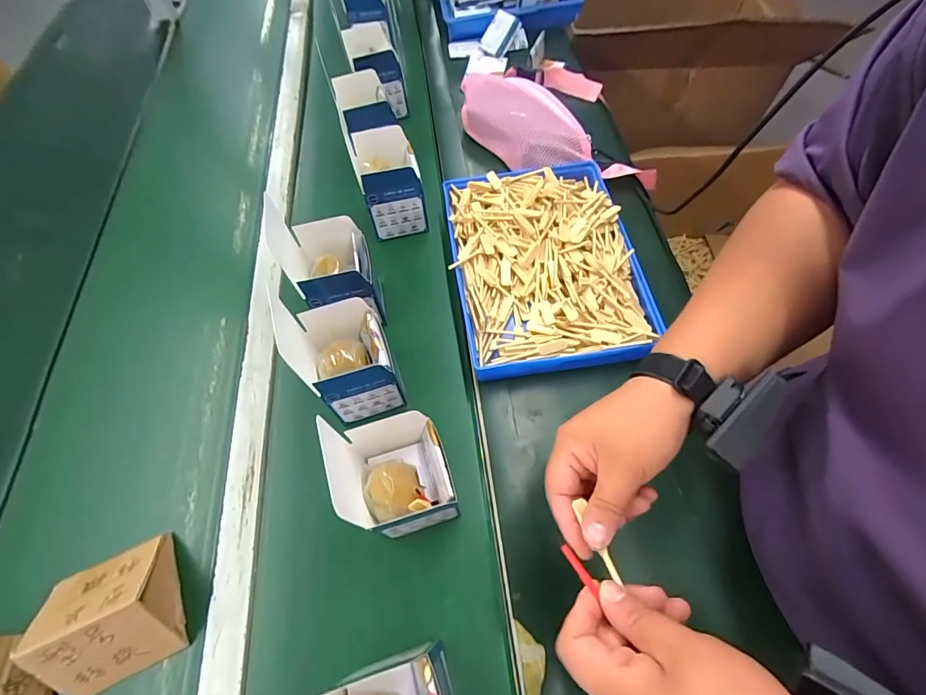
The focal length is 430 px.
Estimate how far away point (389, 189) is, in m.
0.586
